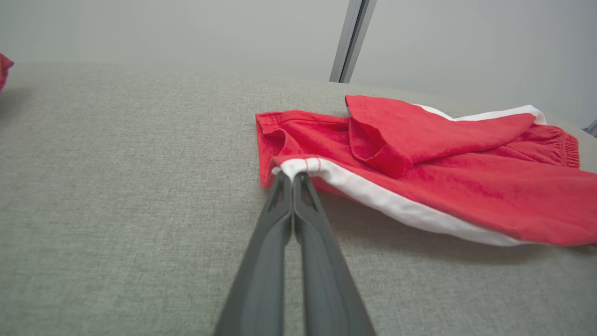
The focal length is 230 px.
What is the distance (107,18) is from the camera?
0.514 m

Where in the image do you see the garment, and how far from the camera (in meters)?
[443,153], 0.178 meters

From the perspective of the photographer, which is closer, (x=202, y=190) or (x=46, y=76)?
(x=202, y=190)

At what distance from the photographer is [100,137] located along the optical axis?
0.592 feet

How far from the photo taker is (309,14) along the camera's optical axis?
0.547 meters

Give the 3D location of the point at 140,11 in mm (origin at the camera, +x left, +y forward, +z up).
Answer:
(365, 512, 346)

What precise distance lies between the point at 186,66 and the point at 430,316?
27.27 inches

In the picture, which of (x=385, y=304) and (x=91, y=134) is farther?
(x=91, y=134)

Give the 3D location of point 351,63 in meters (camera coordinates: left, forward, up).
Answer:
(-0.151, 0.644, 0.276)

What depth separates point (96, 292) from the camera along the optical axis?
10.6 centimetres

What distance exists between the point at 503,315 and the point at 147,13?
0.750m

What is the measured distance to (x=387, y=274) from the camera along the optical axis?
13.3cm

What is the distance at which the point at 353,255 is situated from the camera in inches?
5.41

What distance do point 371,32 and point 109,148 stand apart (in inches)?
24.82

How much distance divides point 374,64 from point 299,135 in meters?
0.567

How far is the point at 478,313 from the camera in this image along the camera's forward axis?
125mm

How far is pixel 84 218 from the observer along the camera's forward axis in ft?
0.427

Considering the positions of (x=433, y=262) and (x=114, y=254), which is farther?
(x=433, y=262)
